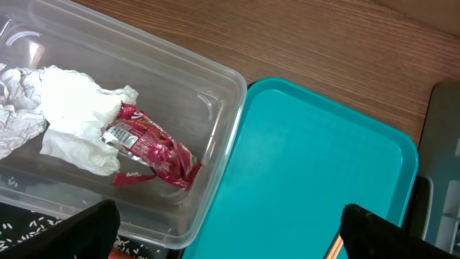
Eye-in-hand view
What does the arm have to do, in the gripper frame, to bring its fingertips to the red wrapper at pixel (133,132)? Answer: left: 10.4 centimeters / down: 4.0 centimeters / forward: 15.2 centimeters
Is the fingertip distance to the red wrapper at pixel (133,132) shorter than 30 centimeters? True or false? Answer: true
